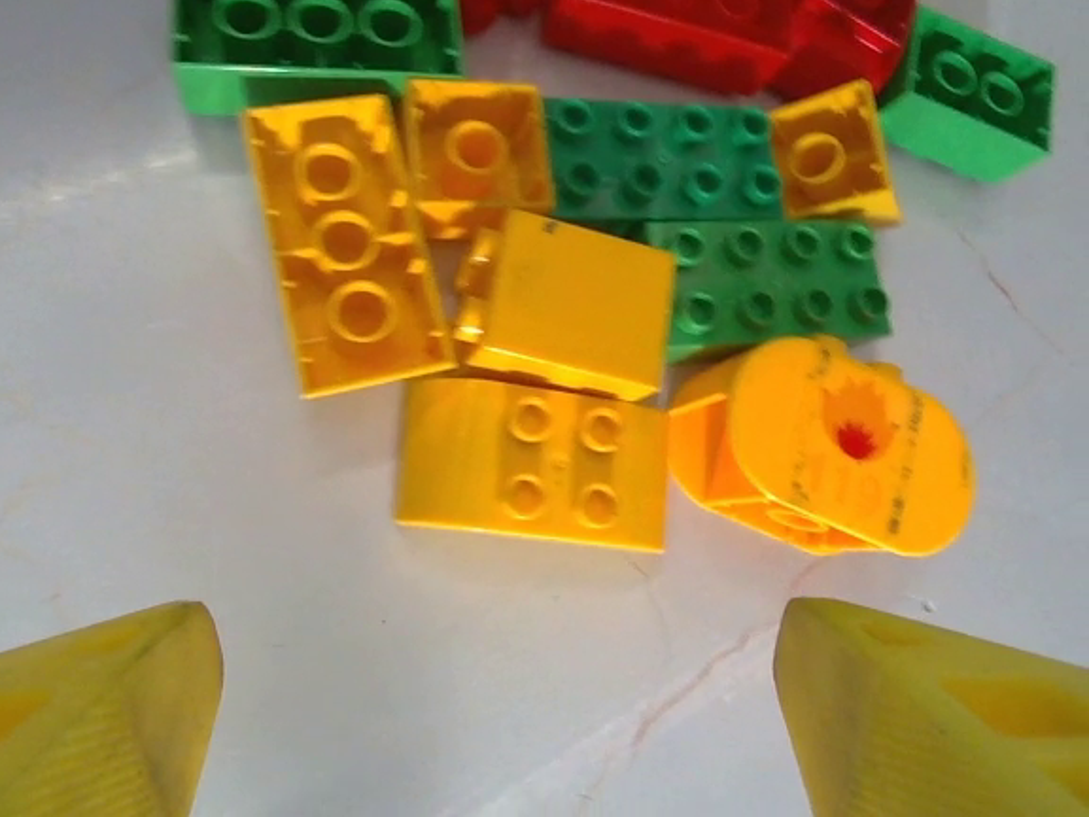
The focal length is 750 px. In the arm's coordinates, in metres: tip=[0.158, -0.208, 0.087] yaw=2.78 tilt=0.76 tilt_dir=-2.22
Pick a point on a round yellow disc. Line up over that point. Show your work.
Round yellow disc: at (834, 449)
Spot straight below the gripper: (408, 611)
Gap right in the image ≈ 0.087 m
Gap up in the image ≈ 0.033 m
Image right, in the arm's axes = (cos(yaw), sin(yaw)) = (cos(2.78), sin(2.78)) = (-0.935, 0.354)
Image up, in the arm's axes = (-sin(yaw), cos(yaw)) = (-0.354, -0.935)
Move = gap right × image right + gap up × image up = 0.087 × (-0.935, 0.354) + 0.033 × (-0.354, -0.935) = (-0.093, 0.000) m
New position = tip + move = (0.158, -0.208) + (-0.093, 0.000) = (0.065, -0.208) m
Distance to move = √((-0.093)² + 0.000²) = 0.093 m
Lined up already (within 0.02 m)? 0.093 ≥ 0.02, so no
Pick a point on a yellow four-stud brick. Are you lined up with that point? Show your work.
Yellow four-stud brick: at (530, 460)
Spot straight below the gripper: (408, 611)
Gap right in the image ≈ 0.022 m
Gap up in the image ≈ 0.031 m
Image right, in the arm's axes = (cos(yaw), sin(yaw)) = (cos(2.78), sin(2.78)) = (-0.935, 0.354)
Image up, in the arm's axes = (-sin(yaw), cos(yaw)) = (-0.354, -0.935)
Move = gap right × image right + gap up × image up = 0.022 × (-0.935, 0.354) + 0.031 × (-0.354, -0.935) = (-0.032, -0.021) m
New position = tip + move = (0.158, -0.208) + (-0.032, -0.021) = (0.126, -0.229) m
Distance to move = √((-0.032)² + (-0.021)²) = 0.038 m
Lined up (within 0.02 m)? 0.038 ≥ 0.02, so no
